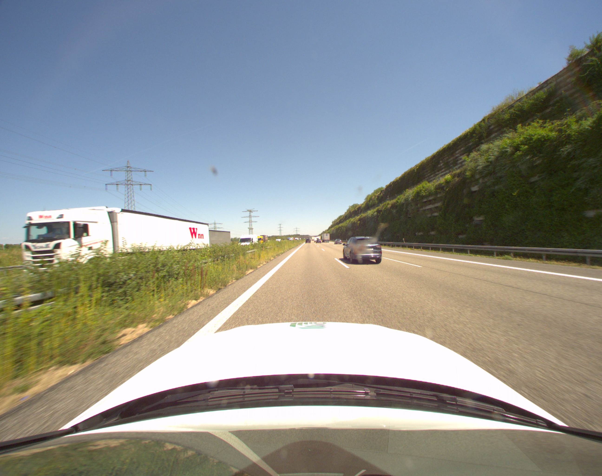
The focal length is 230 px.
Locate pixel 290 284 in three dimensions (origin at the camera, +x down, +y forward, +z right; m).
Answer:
(1.59, 7.57, -0.50)

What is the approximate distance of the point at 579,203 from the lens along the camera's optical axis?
13717 millimetres

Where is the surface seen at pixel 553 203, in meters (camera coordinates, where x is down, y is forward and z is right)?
(-2.22, 15.36, 16.92)

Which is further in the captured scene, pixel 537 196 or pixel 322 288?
pixel 537 196

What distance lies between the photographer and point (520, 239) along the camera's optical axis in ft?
54.7

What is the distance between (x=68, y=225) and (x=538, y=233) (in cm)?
3042

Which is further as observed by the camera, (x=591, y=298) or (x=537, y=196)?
(x=537, y=196)

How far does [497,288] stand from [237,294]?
290 inches

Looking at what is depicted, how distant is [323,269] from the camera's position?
11099 mm

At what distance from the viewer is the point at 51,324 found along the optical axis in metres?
2.94

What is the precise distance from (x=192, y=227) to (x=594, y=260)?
30.0 meters

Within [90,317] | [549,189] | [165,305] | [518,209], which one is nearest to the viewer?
[90,317]

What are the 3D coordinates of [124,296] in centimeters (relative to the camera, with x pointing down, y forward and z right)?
(127, 486, -389)

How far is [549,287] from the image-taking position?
652cm

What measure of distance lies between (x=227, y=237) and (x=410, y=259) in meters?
37.7

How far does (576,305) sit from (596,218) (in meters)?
13.7

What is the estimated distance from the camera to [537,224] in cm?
1602

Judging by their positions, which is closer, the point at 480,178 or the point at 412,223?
the point at 480,178

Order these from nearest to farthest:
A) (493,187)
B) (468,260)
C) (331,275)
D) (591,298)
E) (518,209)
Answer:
(591,298) < (331,275) < (468,260) < (518,209) < (493,187)

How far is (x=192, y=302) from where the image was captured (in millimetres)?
5661

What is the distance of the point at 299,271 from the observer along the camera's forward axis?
10639mm

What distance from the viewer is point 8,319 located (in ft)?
10.2

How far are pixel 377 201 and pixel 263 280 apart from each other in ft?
232
